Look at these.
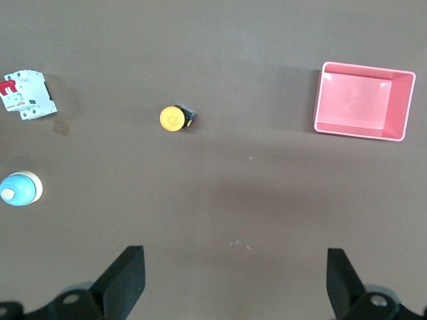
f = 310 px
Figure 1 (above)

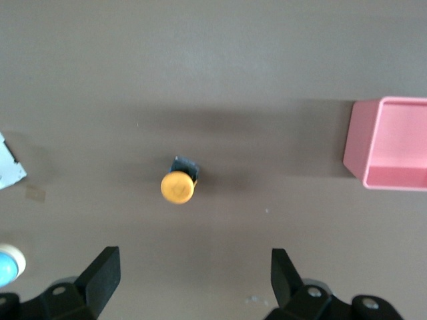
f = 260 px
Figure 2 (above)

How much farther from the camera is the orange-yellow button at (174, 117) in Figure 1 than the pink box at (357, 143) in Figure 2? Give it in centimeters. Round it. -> 15 cm
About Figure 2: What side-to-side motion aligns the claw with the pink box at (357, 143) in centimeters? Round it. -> 20 cm to the right
